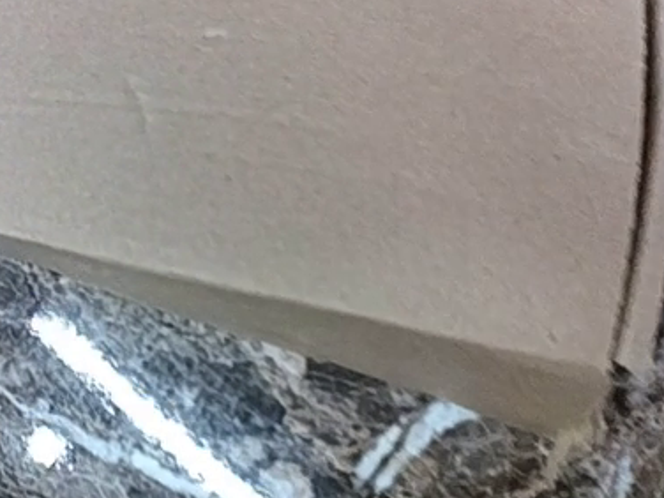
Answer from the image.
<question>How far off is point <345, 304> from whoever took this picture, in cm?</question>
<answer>Roughly 9.3 cm from the viewpoint.</answer>
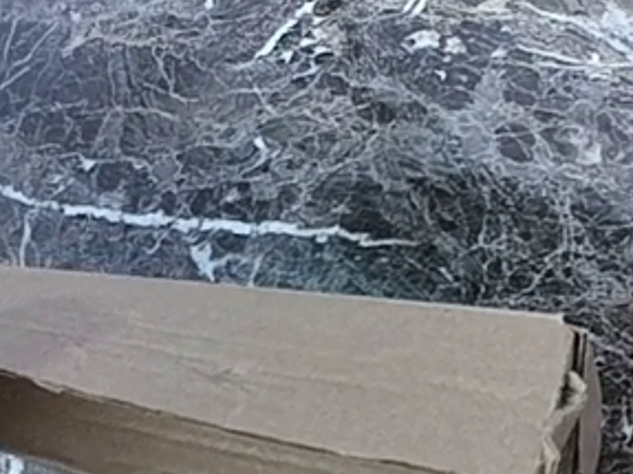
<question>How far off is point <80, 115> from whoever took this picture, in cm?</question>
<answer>Roughly 37.9 cm from the viewpoint.</answer>
